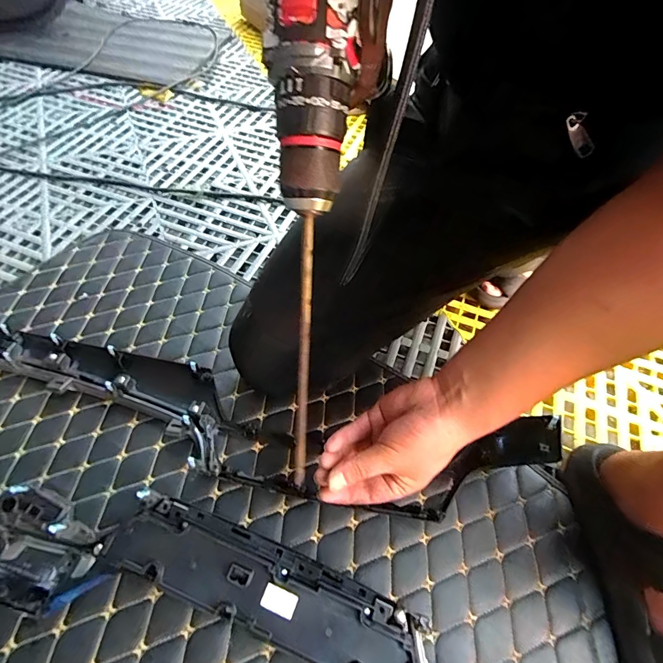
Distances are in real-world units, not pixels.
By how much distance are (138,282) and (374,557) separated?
1.807 ft

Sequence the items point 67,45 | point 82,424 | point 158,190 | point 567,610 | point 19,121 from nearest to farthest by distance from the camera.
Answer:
point 567,610 → point 82,424 → point 158,190 → point 19,121 → point 67,45

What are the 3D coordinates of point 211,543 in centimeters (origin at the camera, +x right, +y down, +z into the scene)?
(-11.7, 20.7, 38.0)

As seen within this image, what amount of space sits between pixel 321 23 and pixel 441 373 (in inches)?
10.53

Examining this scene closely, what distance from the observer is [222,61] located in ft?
3.939

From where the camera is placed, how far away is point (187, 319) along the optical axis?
0.616 metres

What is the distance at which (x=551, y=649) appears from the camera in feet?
1.311

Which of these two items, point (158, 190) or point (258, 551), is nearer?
point (258, 551)

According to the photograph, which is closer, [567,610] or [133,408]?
[567,610]

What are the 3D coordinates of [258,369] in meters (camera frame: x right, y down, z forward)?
(-0.085, 0.045, 0.457)

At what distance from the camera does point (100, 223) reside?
2.465ft

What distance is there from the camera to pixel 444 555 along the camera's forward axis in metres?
0.439

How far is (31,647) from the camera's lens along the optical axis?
377mm

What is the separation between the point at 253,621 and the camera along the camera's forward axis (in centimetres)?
35.5

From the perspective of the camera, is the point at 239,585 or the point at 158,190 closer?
the point at 239,585

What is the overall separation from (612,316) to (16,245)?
902 millimetres

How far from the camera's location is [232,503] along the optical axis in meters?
0.465

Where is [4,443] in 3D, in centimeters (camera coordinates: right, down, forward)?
(-41.4, 14.2, 49.2)

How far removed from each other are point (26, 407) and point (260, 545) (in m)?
0.377

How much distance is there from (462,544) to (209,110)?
1118mm

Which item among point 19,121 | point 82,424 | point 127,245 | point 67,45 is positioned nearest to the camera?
point 82,424

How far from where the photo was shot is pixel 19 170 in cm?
84.1

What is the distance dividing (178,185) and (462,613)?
2.879ft
